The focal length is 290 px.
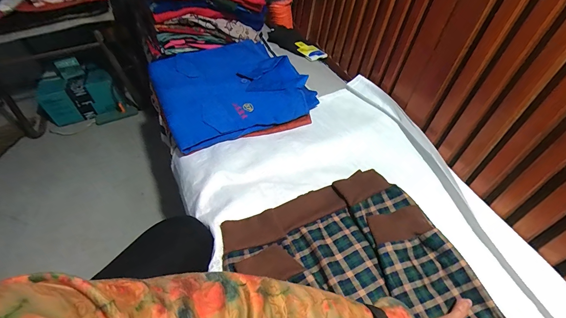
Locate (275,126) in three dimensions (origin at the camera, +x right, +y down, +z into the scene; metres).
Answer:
(-0.016, -0.072, 0.651)

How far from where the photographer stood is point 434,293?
422mm

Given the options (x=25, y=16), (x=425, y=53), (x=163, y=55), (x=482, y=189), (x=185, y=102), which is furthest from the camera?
(x=25, y=16)

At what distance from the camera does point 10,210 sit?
3.466 ft

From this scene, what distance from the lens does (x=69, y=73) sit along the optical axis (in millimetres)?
1228

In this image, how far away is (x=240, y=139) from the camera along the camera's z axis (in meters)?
0.629

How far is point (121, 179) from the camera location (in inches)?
44.01

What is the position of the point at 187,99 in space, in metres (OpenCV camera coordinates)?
(-0.224, -0.140, 0.692)

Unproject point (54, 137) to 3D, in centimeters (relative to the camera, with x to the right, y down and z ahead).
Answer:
(-93.9, -8.8, 121.0)

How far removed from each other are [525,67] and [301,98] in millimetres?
414

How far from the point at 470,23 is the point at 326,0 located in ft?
1.529

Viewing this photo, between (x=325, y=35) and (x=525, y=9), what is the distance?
0.540m

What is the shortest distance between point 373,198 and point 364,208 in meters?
0.031

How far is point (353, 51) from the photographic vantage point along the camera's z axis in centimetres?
77.9

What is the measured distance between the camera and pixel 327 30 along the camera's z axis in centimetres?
86.8

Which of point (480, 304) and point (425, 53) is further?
point (425, 53)

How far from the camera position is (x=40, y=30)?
1.001 metres

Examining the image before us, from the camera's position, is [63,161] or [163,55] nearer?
[163,55]

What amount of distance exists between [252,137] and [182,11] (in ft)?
1.302

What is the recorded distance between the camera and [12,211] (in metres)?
1.058

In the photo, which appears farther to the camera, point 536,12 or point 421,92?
point 421,92

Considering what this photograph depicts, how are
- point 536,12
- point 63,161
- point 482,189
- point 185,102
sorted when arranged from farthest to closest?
point 63,161 > point 185,102 > point 482,189 > point 536,12

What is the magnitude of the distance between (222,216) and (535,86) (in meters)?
0.510
